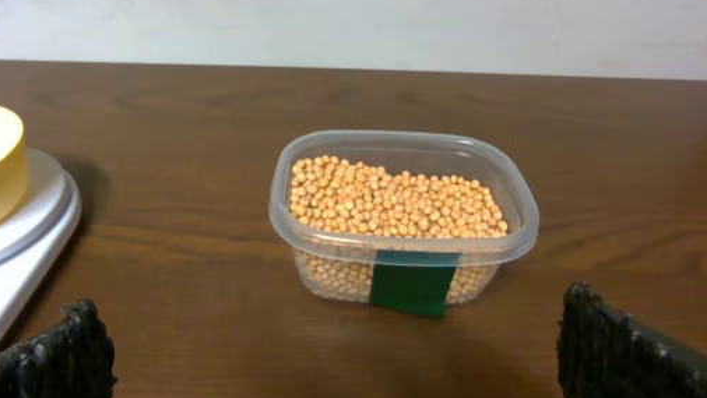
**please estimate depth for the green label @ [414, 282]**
0.274 meters.

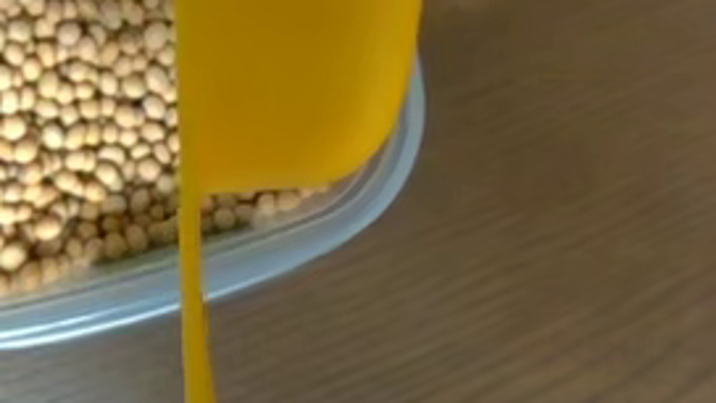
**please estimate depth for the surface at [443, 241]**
0.322 meters.

